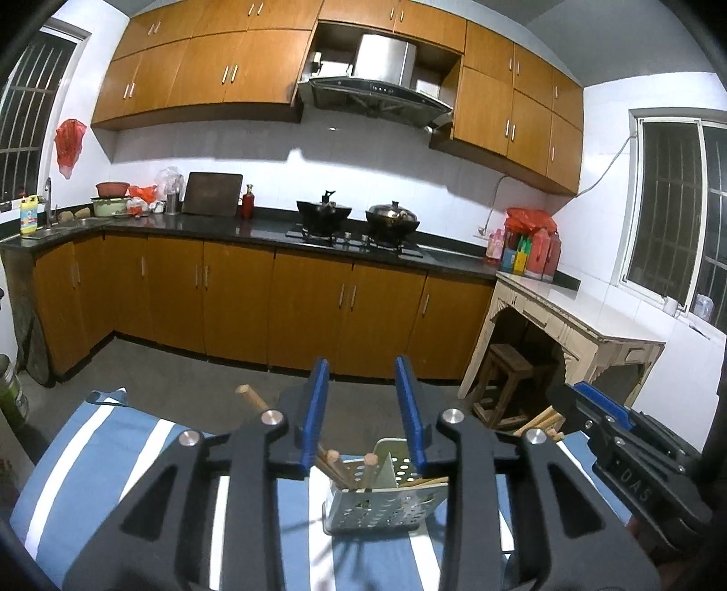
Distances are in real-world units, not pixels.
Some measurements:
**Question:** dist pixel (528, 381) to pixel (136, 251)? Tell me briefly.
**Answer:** Close to 91.6 inches.

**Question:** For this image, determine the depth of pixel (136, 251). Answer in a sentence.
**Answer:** It's roughly 45.8 inches from the lens.

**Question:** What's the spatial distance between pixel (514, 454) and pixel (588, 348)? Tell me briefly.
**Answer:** Roughly 39.0 inches.

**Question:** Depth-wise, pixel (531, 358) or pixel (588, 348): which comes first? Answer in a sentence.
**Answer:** Pixel (588, 348) is the nearer one.

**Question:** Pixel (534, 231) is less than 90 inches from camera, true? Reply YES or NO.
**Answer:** YES.

